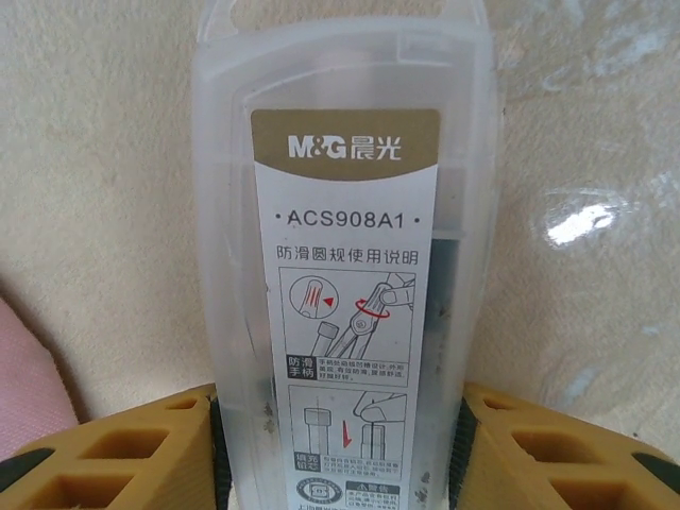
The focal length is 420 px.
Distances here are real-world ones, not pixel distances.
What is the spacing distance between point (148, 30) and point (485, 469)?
0.297 feet

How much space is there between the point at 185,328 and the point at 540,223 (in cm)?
7.5

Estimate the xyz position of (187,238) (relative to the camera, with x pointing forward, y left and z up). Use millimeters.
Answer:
(83, 30, 3)

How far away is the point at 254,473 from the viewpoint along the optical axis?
83 millimetres

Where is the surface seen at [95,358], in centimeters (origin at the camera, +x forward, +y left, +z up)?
(10.1, 5.9, -2.6)

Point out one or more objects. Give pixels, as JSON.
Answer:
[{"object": "clear plastic case", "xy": [340, 159]}]

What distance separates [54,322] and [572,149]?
0.373 ft

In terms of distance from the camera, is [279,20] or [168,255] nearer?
[279,20]

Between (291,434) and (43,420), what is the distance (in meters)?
0.071

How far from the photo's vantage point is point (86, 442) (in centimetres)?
6.6

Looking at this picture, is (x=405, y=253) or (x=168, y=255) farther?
(x=168, y=255)

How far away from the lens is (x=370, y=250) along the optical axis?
6.3cm

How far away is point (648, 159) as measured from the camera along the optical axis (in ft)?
0.216

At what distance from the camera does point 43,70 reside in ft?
0.240

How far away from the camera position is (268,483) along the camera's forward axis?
0.083 meters

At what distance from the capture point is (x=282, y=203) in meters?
0.062

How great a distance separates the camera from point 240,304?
2.75 inches
